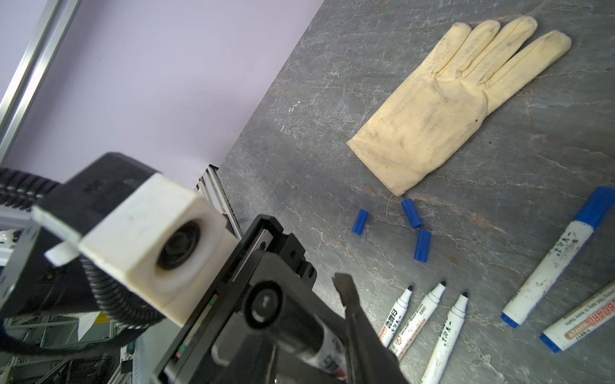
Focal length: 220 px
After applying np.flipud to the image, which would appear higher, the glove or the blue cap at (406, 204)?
The blue cap.
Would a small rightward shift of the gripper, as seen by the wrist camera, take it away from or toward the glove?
Toward.
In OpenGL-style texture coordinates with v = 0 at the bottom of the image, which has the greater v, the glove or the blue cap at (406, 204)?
The glove.
